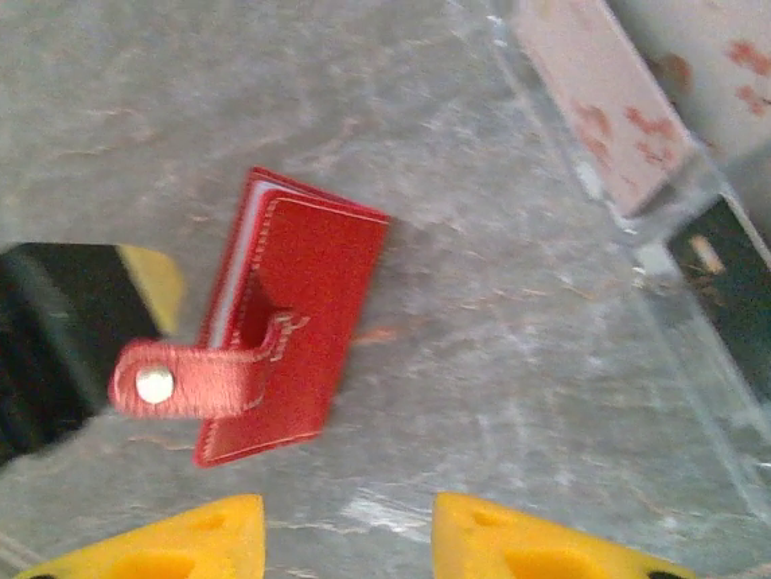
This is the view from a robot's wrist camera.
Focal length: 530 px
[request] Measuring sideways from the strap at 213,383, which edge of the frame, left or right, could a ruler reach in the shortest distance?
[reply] Left.
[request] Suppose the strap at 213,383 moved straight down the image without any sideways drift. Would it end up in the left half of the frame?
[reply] Yes.
